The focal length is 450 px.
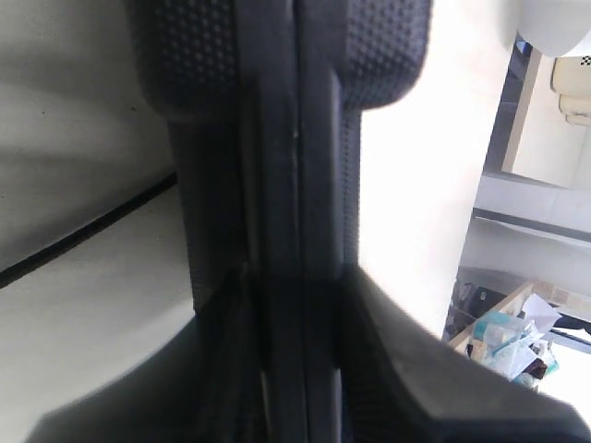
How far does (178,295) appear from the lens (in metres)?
0.317

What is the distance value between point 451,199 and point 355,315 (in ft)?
2.373

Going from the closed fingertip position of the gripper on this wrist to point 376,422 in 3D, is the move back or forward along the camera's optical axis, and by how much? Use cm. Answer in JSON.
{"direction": "back", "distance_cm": 4.5}

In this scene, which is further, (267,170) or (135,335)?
(135,335)

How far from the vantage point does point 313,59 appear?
3.48 inches

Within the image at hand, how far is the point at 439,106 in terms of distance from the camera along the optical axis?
2.092 feet

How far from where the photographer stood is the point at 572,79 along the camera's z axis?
1.202 meters

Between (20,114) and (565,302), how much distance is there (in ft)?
9.449

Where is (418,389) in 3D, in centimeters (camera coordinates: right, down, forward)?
(1.7, 2.5, 6.2)

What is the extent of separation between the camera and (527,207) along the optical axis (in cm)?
93.2

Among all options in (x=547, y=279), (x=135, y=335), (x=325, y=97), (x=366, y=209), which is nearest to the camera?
(x=325, y=97)

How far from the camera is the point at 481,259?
9.084ft

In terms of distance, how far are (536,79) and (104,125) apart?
112.5 centimetres

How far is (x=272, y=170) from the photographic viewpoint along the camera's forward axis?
0.312 feet

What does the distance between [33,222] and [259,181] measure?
0.168m

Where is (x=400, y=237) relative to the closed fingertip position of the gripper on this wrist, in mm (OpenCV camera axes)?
(146, 19, 510)

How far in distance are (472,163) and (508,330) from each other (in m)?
0.753

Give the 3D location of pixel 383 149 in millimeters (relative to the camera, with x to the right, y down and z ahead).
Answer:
(106, -60, 536)

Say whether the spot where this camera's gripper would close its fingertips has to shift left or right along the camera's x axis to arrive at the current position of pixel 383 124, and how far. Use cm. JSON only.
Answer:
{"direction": "right", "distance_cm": 10.2}

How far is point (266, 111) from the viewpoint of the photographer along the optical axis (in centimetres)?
9.1

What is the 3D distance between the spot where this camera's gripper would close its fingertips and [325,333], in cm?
1.4

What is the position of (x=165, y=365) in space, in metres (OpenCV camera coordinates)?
(-0.020, 0.026, 0.072)

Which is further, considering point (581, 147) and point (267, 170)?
point (581, 147)

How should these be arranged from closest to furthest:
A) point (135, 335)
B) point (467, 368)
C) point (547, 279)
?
point (467, 368), point (135, 335), point (547, 279)

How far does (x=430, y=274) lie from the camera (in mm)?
771

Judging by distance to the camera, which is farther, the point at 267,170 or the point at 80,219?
the point at 80,219

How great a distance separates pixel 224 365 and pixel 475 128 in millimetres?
799
